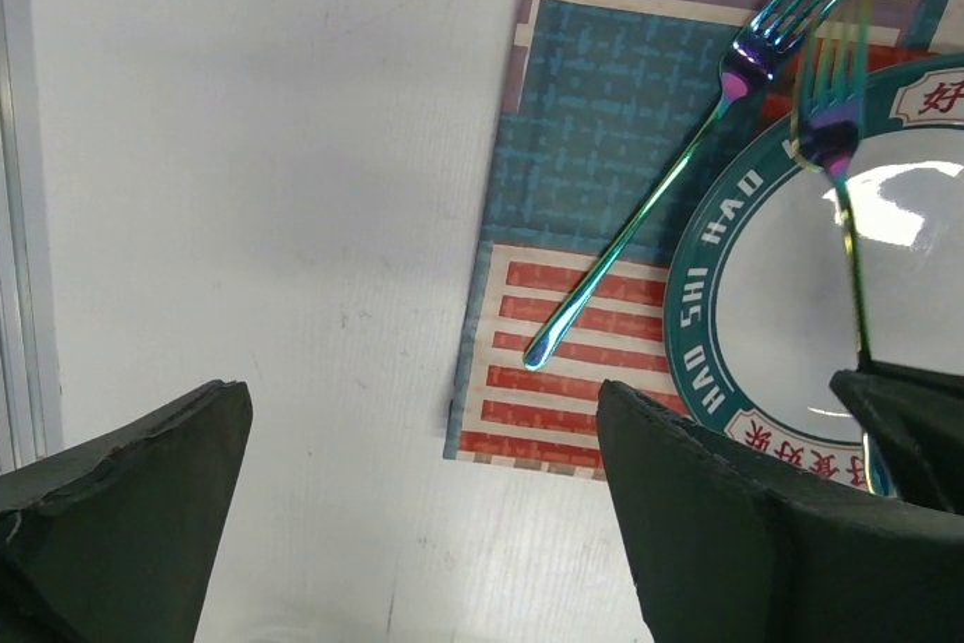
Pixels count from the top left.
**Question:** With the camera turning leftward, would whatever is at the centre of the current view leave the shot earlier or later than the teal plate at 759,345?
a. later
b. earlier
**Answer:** a. later

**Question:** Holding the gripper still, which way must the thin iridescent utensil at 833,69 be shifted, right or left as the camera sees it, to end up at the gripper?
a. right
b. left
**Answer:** b. left

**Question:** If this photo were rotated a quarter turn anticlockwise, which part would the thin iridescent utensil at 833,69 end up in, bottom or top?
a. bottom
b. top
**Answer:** b. top

